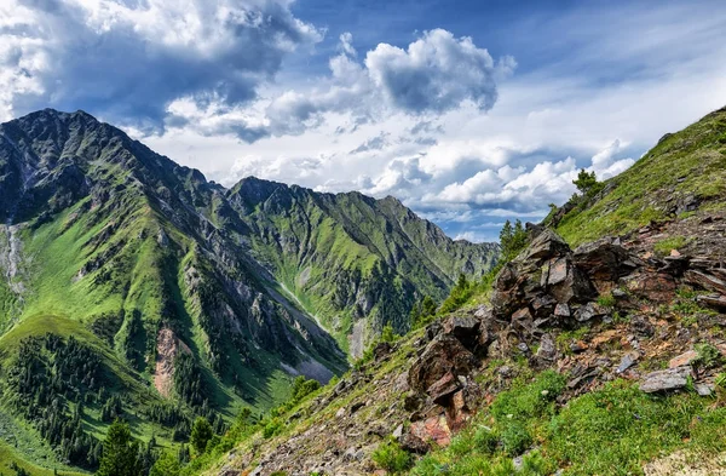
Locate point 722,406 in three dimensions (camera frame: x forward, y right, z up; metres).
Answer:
(12.82, 11.72, -5.48)

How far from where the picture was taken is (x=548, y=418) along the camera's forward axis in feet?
53.6

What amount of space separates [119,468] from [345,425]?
2784 inches

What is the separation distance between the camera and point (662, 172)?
205 ft

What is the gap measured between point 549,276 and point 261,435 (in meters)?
38.8

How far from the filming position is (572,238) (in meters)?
54.8

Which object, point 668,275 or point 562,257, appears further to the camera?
point 562,257

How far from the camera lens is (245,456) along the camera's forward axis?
42031mm

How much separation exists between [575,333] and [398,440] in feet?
35.7

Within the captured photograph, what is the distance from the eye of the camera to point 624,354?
17.9 metres

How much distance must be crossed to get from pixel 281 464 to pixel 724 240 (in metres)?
33.1

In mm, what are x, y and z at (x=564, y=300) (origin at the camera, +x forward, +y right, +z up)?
(22422, 11474, -3583)

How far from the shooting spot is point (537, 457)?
1369 centimetres

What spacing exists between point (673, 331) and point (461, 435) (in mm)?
10723

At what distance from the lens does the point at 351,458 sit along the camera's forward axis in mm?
22703

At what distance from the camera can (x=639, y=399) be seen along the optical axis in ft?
47.9

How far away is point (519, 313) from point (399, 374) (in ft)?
44.7

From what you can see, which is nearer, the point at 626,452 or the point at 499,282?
the point at 626,452

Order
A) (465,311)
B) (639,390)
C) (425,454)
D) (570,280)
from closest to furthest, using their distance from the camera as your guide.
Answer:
(639,390)
(425,454)
(570,280)
(465,311)

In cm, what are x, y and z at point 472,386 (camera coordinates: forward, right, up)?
(2156, 600, -815)

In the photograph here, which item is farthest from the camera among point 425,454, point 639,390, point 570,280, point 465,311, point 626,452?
point 465,311

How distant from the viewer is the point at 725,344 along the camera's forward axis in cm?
1558
